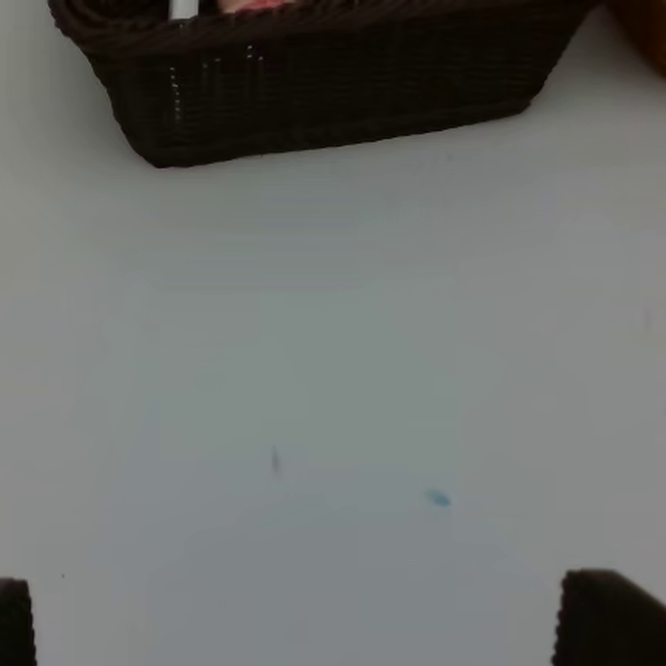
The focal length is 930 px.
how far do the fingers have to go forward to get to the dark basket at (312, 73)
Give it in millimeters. 408 mm
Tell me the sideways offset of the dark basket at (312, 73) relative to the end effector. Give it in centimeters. 2 cm right
